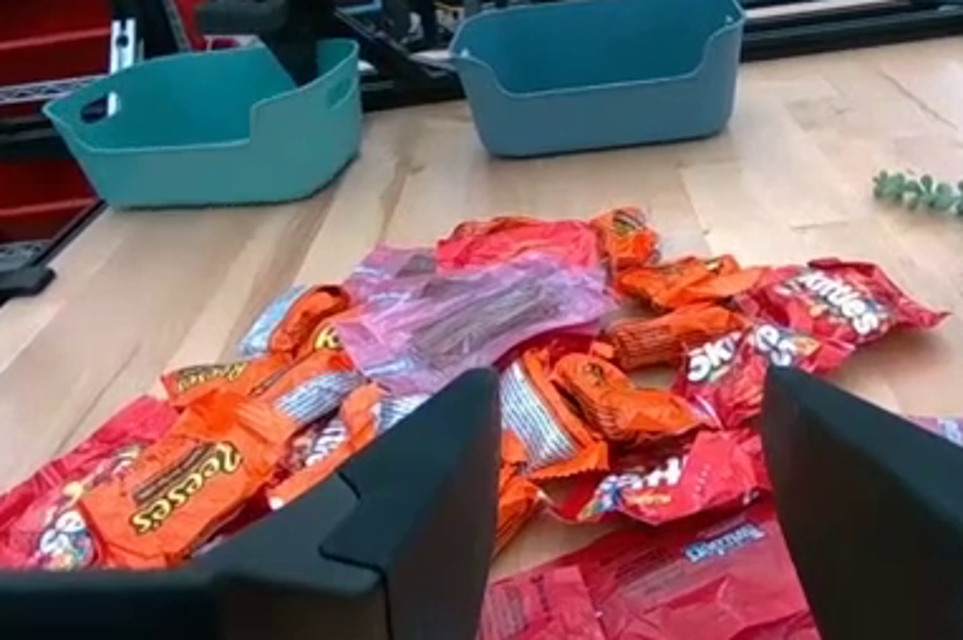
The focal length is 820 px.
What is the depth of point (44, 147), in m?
0.739
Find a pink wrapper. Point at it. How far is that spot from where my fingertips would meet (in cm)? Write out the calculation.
Where the fingertips would meet: pixel (639, 395), depth ≈ 10.9 cm
Pink wrapper: pixel (444, 321), depth ≈ 35.3 cm
Forward = object depth − fingertip depth = 35.3 − 10.9 = 24.4 cm
Right of the fingertips ≈ -6.0 cm
Down from the fingertips ≈ 0.9 cm
Distance = √(forward² + right² + down²) = √(24.4² + (-6.0)² + 0.9²) = 25.1 cm
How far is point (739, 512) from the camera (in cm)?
27.6
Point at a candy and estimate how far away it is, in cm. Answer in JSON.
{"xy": [26, 530], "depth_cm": 28.8}
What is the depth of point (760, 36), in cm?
72.7
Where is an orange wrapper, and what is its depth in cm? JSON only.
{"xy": [641, 414], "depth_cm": 29.0}
